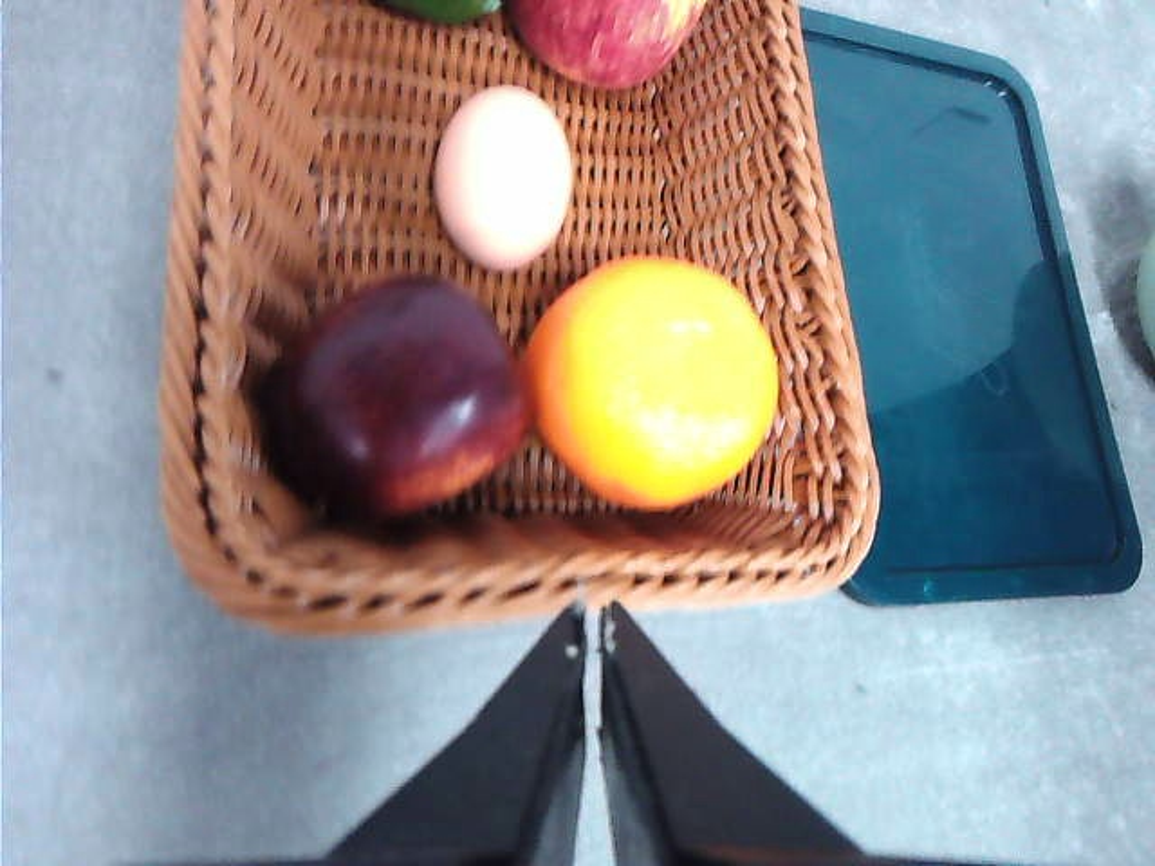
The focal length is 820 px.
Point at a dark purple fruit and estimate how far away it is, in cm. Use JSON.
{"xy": [394, 406], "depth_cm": 20.1}
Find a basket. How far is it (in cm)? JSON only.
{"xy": [318, 103], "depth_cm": 27.9}
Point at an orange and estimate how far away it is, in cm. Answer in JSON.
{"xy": [652, 365], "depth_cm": 23.0}
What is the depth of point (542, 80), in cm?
31.7
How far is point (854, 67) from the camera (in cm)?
39.0
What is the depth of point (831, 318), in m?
0.266
